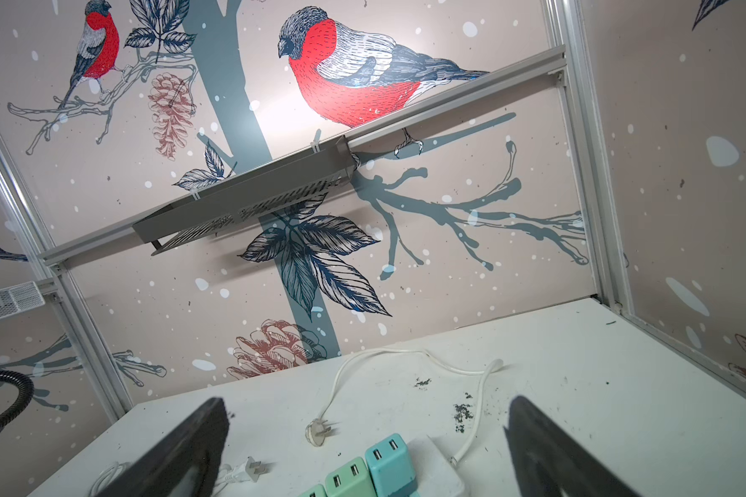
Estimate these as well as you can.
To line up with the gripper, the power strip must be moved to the left in this image.
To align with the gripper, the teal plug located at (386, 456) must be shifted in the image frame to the left.
